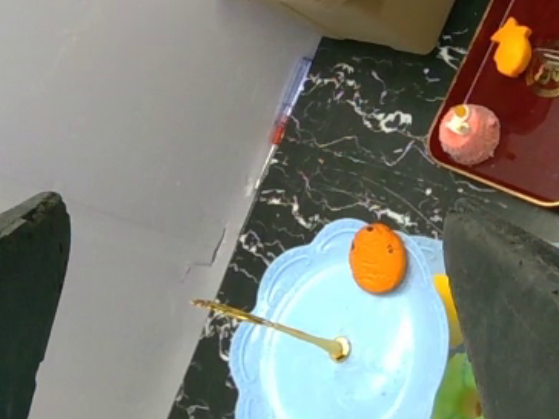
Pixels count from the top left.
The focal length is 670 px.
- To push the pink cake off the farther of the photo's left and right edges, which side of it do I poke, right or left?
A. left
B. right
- B. right
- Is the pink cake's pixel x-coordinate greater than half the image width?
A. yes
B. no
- A. yes
